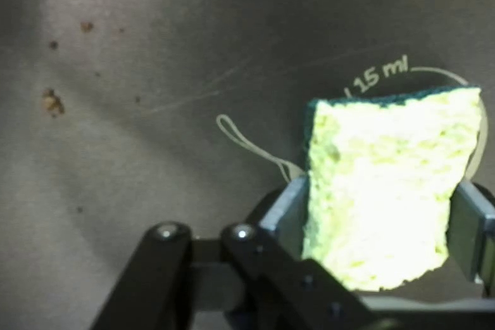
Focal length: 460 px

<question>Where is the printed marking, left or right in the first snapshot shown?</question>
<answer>Right</answer>
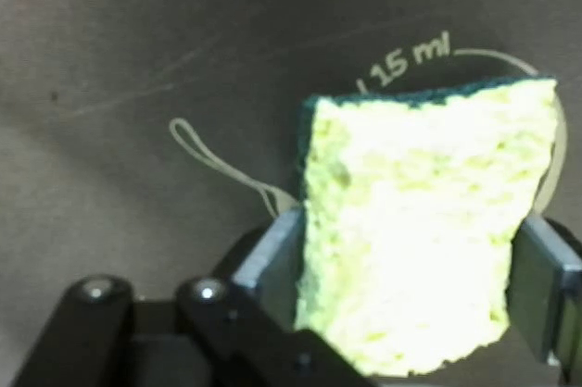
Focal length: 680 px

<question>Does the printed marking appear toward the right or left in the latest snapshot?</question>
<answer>Right</answer>
